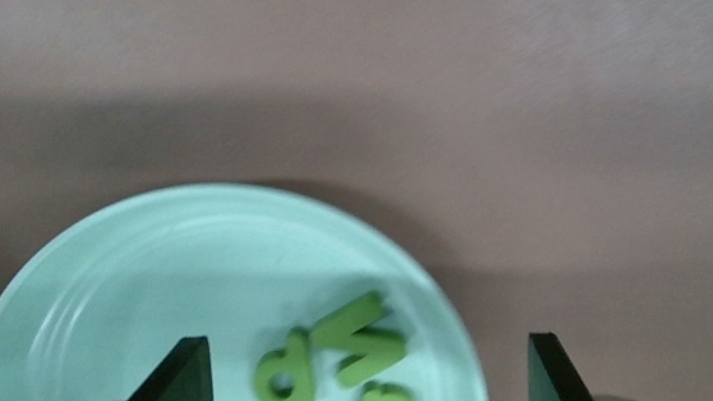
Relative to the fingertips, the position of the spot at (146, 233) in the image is higher.
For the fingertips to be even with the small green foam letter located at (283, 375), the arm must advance 2.1 inches.
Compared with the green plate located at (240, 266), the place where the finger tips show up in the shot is lower.
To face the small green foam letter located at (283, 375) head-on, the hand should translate 1.5 inches left and 1.6 inches down.
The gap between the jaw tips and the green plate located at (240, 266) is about 3.0 inches.
